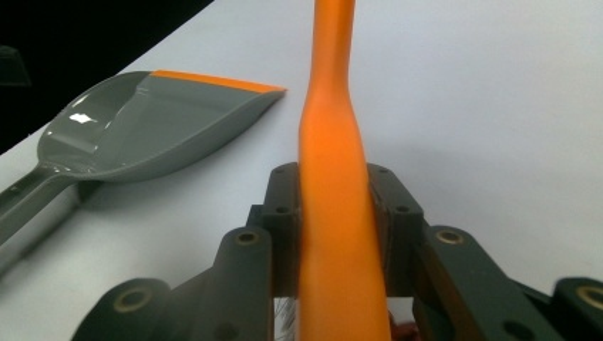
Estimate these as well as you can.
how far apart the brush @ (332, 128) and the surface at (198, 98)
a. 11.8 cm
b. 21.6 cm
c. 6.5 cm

b

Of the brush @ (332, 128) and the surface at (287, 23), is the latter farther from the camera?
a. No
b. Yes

b

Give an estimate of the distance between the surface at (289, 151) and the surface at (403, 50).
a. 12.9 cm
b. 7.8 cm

a

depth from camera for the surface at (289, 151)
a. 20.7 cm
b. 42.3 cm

a

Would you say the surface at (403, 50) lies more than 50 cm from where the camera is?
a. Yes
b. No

b

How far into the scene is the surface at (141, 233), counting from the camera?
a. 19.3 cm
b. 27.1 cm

a

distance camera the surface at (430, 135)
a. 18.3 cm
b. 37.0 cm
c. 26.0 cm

a

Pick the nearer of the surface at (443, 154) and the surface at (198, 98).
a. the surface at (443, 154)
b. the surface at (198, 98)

a

